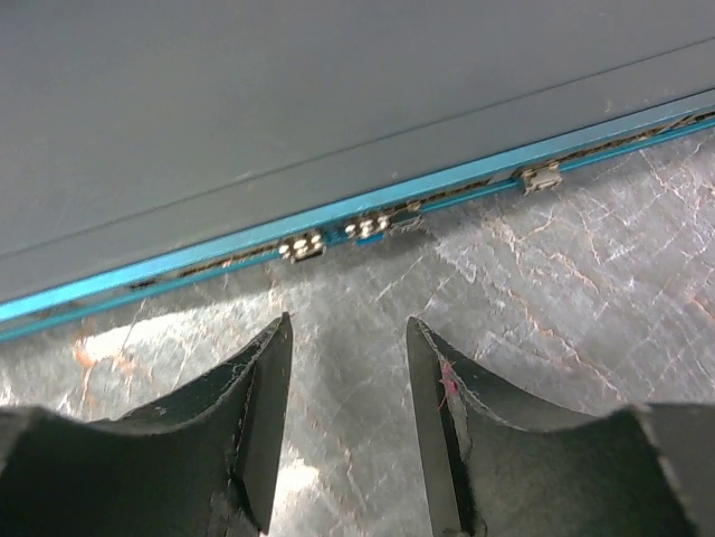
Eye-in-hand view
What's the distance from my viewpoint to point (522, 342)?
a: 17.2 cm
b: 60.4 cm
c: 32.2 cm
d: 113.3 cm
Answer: a
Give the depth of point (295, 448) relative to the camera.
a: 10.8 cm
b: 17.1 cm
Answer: b
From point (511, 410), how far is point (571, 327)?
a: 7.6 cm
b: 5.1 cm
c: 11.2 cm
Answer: c
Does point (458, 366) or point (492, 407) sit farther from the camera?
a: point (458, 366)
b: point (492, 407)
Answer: a
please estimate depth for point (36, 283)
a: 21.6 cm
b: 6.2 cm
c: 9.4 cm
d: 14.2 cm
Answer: d
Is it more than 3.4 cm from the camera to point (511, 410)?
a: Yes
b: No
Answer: a
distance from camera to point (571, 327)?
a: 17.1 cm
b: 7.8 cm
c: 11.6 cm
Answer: a
